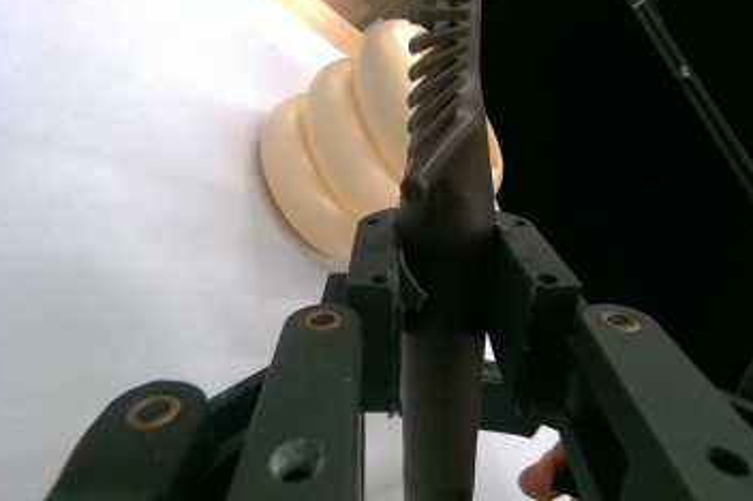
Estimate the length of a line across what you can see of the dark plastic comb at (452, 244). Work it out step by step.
Physical span: about 1.7 cm
Edge pixels: (403, 244), (486, 244)
Span in pixels = 486 - 403 = 83 px
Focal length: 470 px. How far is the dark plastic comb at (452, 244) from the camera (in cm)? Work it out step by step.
Depth = focal length * physical span / span in pixels = 470 * 1.7 / 83 = 9.6 cm
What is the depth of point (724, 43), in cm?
99.5
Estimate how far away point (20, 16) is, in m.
0.169
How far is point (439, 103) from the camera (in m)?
0.092
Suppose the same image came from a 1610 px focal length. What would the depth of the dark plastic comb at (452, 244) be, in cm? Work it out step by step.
Depth = focal length * physical span / span in pixels = 1610 * 1.7 / 83 = 33.0 cm
